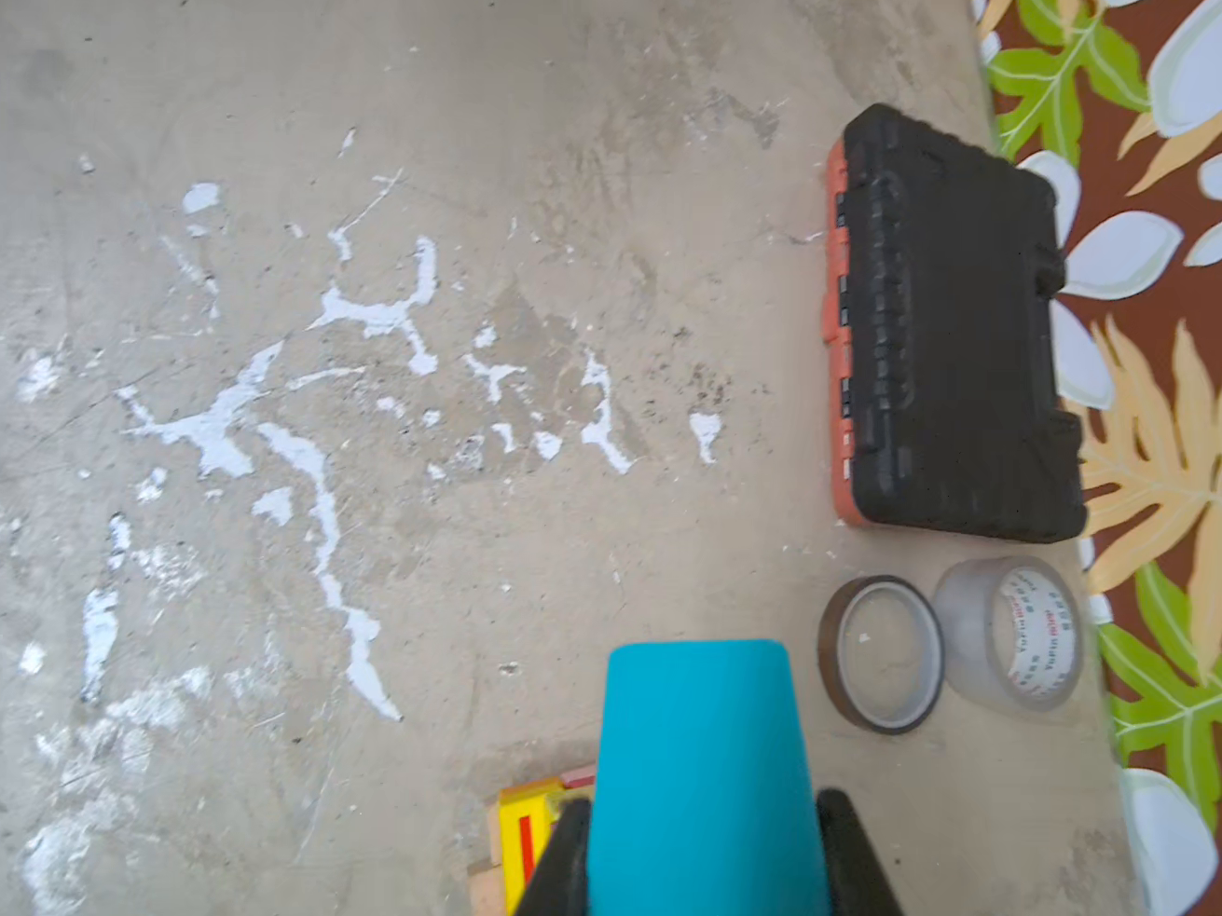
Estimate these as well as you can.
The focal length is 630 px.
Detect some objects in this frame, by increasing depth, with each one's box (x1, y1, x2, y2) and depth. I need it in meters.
brown tape roll: [817, 575, 943, 734]; 0.402 m
black orange tool case: [822, 105, 1086, 542]; 0.419 m
clear tape roll: [932, 555, 1083, 713]; 0.470 m

